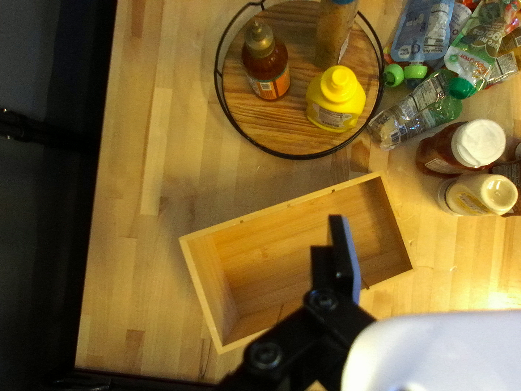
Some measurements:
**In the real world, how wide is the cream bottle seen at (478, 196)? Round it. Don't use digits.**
five centimetres

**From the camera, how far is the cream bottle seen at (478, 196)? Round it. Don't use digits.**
forty-four centimetres

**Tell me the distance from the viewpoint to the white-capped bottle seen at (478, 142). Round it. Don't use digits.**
forty-two centimetres

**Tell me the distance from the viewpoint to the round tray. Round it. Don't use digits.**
fifty-five centimetres

